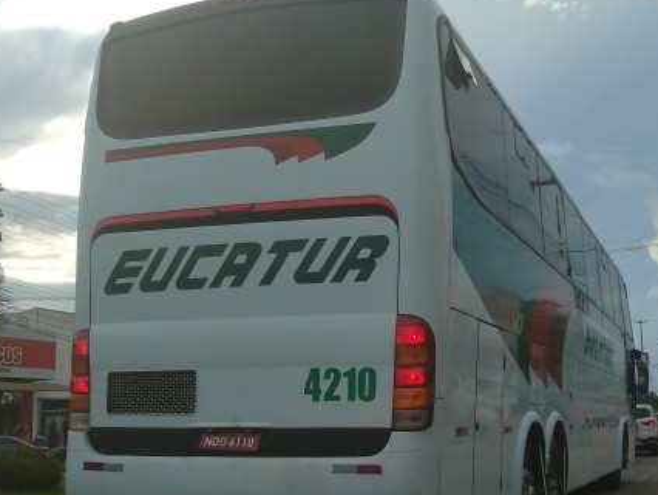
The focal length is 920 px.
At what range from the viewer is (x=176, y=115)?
697cm

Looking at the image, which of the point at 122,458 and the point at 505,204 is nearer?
the point at 122,458

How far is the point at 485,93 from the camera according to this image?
819cm

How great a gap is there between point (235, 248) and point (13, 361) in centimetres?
3312

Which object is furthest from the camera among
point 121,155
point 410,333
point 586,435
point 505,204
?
point 586,435

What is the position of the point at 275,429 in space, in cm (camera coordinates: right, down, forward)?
(-36, 121, 611)

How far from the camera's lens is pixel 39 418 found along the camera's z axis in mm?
41240

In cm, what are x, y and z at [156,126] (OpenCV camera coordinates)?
(-130, -91, 700)

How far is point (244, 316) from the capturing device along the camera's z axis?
20.8ft

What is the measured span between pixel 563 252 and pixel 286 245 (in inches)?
236

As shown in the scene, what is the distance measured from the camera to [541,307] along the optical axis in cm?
973

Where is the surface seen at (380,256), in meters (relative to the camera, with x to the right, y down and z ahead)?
(0.34, 0.06, 6.11)

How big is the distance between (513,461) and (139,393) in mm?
3461

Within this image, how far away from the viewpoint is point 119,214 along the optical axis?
688cm

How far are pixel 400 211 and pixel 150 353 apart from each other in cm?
205

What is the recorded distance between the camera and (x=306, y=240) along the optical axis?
247 inches

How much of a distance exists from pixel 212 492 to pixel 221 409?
1.84ft

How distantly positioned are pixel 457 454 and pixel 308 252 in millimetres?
1764

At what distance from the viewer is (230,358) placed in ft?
20.7

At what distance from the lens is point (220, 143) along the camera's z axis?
6699 mm

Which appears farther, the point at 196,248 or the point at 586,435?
the point at 586,435

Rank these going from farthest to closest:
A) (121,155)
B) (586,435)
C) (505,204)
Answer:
(586,435), (505,204), (121,155)
